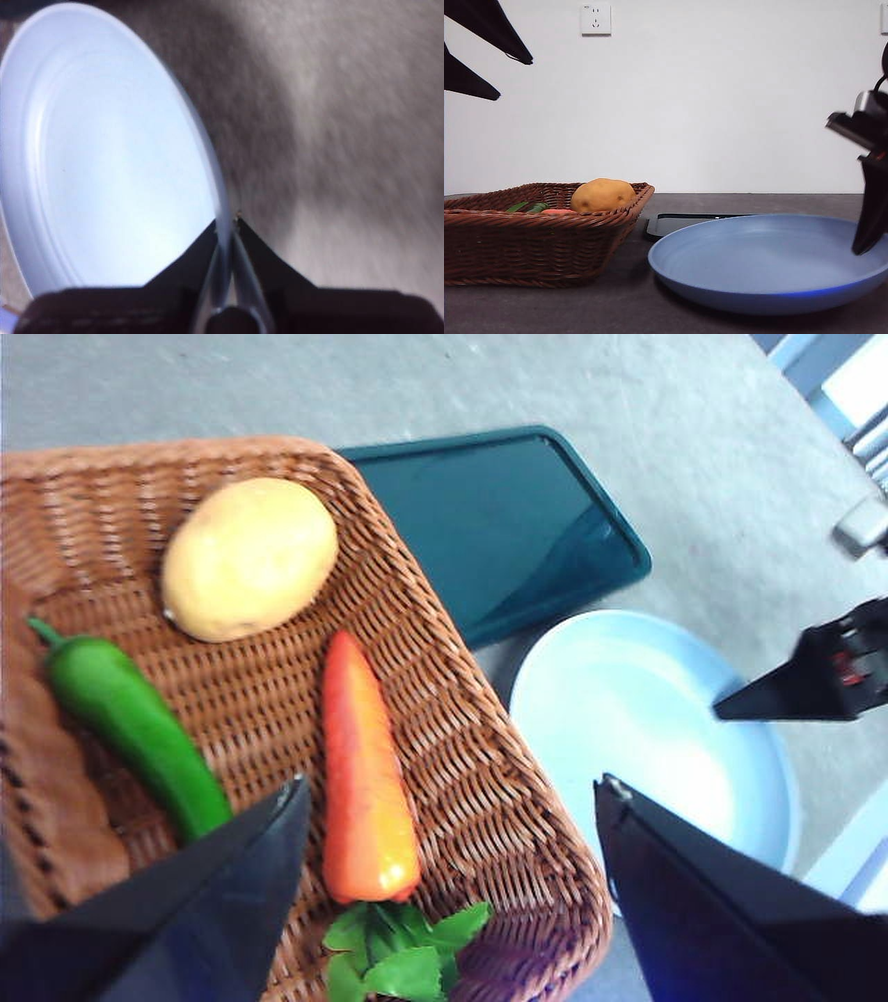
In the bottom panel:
The horizontal and vertical correction to target the dark tray at [486, 520] is 2.3 centimeters to the right and 1.1 centimeters up.
The in-plane displacement between the gripper axis and the potato at [250, 556] amounts to 9.0 centimeters to the left and 2.1 centimeters up.
In this image, the depth of the carrot at [367, 774] is roughly 27.9 centimeters.
The green pepper at [132, 728] lies ahead of the gripper tips, along the gripper axis, by 11.1 centimeters.
With the gripper as reference, the carrot at [367, 774] sits to the left.
The TCP must translate sideways to align with the green pepper at [132, 728], by 12.7 centimeters to the left.
Only counting the approach direction, the potato at [250, 556] is forward of the fingertip plane by 16.3 centimeters.
